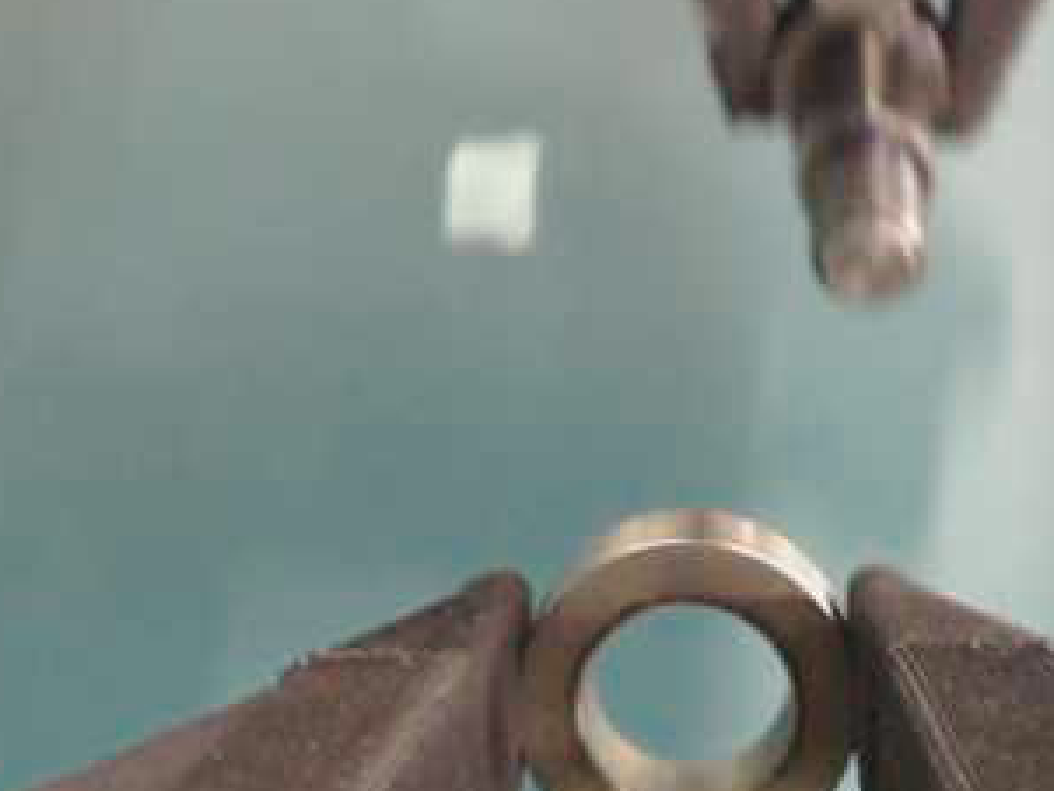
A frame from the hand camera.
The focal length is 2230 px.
The true width of the small pale scrap located at (488,169) is 1.2 cm.
The z-distance from the camera to the small pale scrap located at (488,169) is 30.6 cm.
